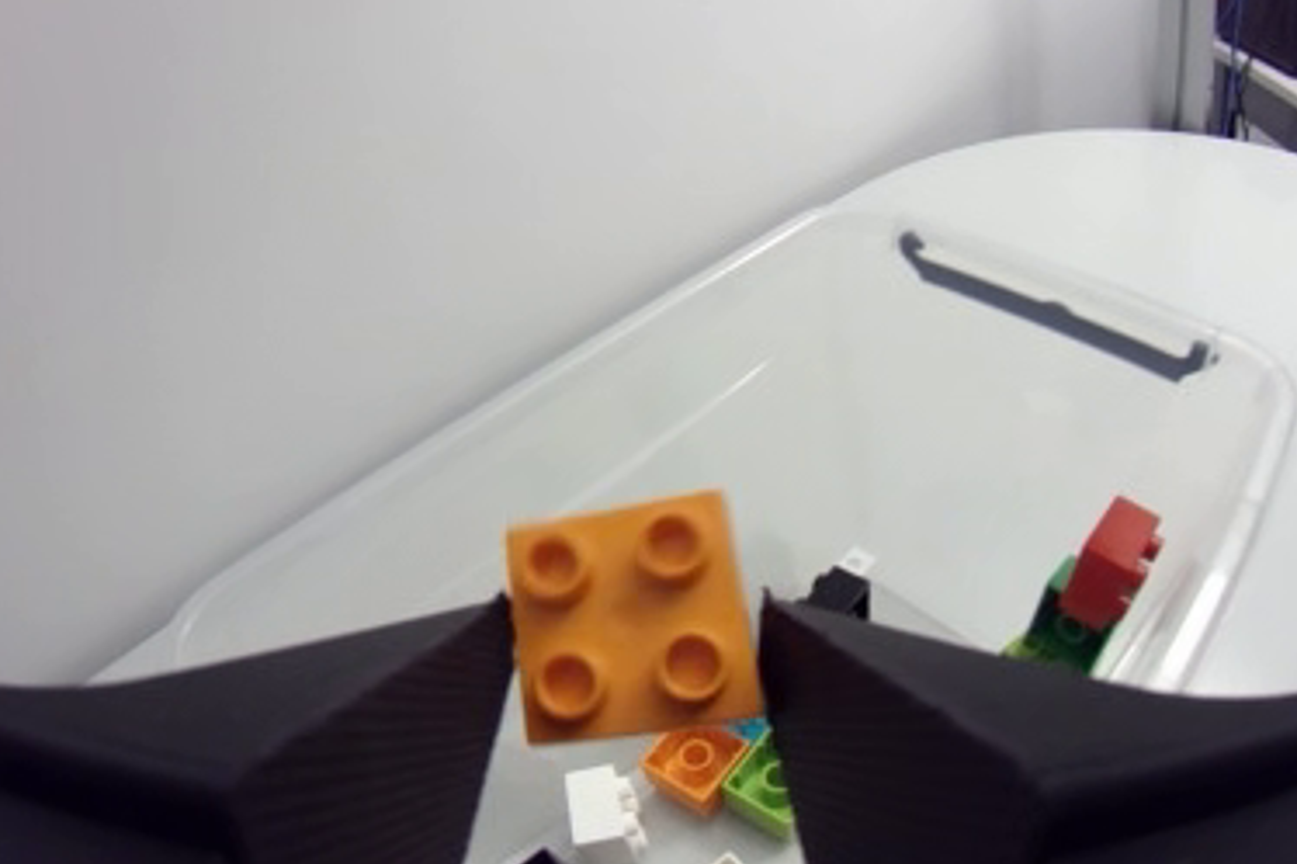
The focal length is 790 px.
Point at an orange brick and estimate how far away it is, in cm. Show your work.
Pixel: (632, 622)
Edge pixels: (611, 511), (646, 730)
Span in the image = √((646 − 611)² + (730 − 511)²) = 222 px
True span ≈ 3.0 cm
Distance = focal length × true span / span in the image = 790 × 3.0 / 222 = 10.7 cm
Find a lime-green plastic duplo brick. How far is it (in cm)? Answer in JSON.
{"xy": [754, 785], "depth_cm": 27.5}
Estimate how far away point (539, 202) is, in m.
0.516
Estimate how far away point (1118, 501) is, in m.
0.229
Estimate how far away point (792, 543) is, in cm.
32.9
